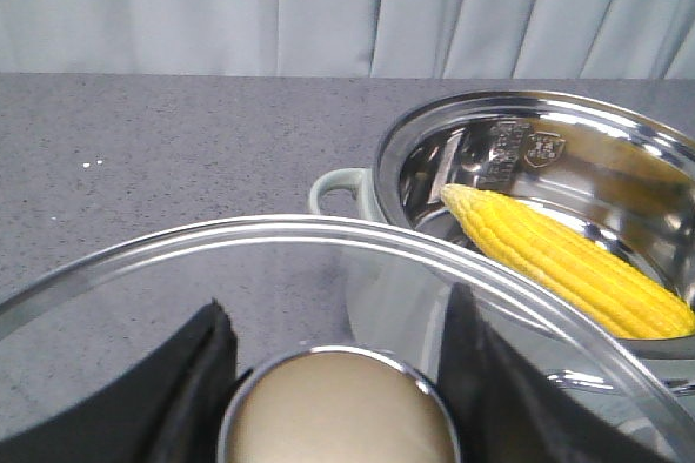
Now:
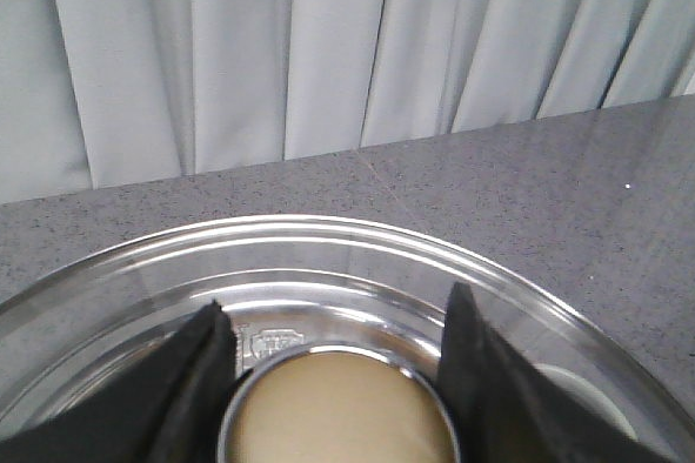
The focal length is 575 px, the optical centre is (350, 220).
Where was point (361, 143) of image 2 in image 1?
[578, 74]
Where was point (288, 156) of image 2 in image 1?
[514, 76]
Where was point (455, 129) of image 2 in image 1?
[666, 75]
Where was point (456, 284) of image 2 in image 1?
on the gripper
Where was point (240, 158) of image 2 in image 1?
[477, 70]
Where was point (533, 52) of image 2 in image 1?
out of view
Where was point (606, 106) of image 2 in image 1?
out of view
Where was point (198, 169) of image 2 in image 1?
[443, 74]
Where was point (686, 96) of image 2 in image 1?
out of view
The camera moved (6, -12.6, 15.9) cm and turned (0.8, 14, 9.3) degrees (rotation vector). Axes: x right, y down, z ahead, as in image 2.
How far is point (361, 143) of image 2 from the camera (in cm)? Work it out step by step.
Same point in image 1: (578, 74)
Lens distortion: small
Without the rotation = (578, 74) rotated by (-0.8, -14, -9.3) degrees = (403, 69)
Parallax in y = 69 - 143 = -74 px
Pixels from centre = 69 - 220 = -151 px
Depth = (focal length * move down - pixels from centre * move ahead) / parallax = (575 * (-12.6) - (-151) * 15.9) / (-74) = (-7245 - (-2400.9)) / (-74) = -4844.1 / (-74) = 65.5 cm
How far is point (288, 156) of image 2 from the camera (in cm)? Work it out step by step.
Same point in image 1: (514, 76)
Lens distortion: small
Without the rotation = (514, 76) rotated by (-0.8, -14, -9.3) degrees = (346, 77)
Parallax in y = 77 - 156 = -79 px
Pixels from centre = 77 - 220 = -143 px
Depth = (focal length * move down - pixels from centre * move ahead) / parallax = (575 * (-12.6) - (-143) * 15.9) / (-79) = (-7245 - (-2273.7)) / (-79) = -4971.3 / (-79) = 62.9 cm
